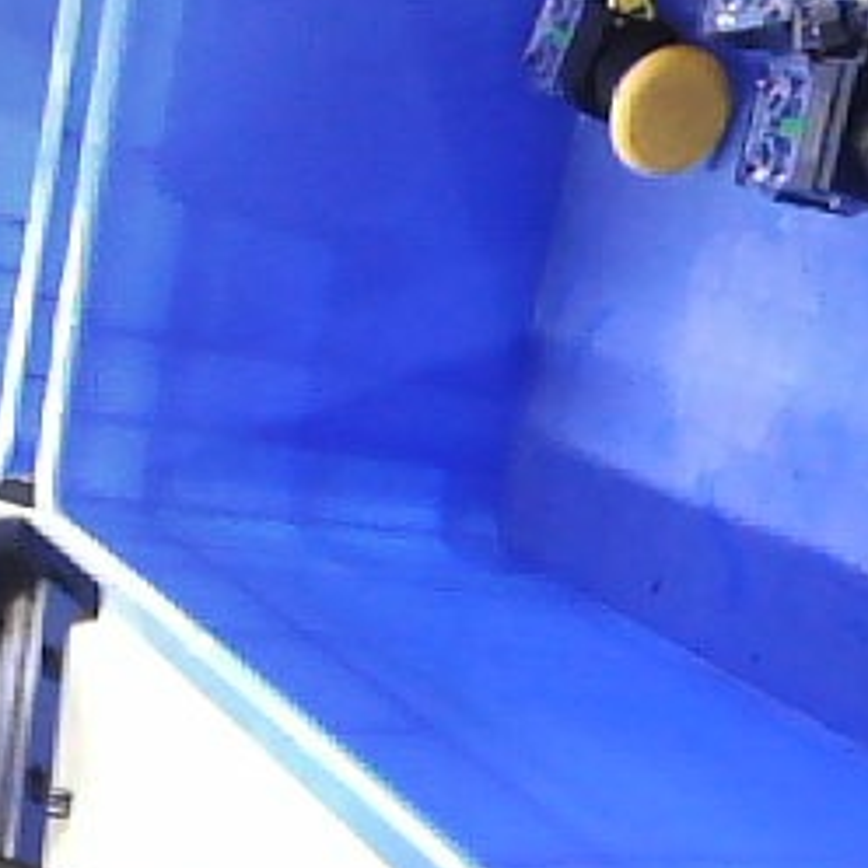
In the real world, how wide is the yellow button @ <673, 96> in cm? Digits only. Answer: 3.7
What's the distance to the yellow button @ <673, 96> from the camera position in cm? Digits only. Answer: 51.3
